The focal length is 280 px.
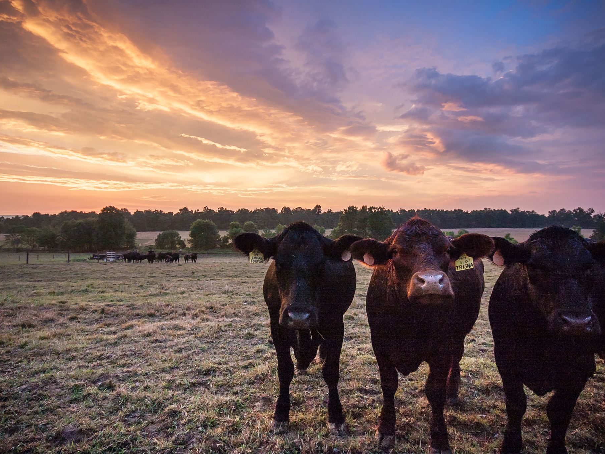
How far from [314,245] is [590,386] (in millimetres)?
5762

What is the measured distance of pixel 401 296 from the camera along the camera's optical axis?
12.0 ft

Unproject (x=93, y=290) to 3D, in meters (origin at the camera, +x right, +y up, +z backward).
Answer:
(-11.05, -3.40, -14.24)

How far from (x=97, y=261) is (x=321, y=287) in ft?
146

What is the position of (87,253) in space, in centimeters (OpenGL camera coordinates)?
(-4370, -544, -5462)

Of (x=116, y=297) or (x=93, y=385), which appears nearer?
(x=93, y=385)

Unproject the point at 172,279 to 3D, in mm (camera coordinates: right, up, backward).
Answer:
(-9442, -3789, -19791)

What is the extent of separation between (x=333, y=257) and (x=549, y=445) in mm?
3318

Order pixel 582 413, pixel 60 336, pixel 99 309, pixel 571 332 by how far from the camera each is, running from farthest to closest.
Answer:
1. pixel 99 309
2. pixel 60 336
3. pixel 582 413
4. pixel 571 332

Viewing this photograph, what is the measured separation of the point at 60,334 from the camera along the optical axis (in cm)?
750

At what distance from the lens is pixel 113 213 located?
5971cm

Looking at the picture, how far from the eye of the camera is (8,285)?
14.7 m

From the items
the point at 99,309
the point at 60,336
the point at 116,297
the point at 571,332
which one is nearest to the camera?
the point at 571,332

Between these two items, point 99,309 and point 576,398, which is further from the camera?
point 99,309

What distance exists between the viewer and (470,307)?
473 cm

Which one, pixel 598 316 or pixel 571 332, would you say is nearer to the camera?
pixel 571 332

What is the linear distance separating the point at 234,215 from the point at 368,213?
3743cm

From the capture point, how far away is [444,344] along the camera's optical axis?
11.6 ft

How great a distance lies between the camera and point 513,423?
3545 mm

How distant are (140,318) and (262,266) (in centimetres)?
2249

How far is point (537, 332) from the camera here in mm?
3619

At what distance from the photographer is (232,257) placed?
49.6m

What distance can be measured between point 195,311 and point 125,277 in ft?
46.0
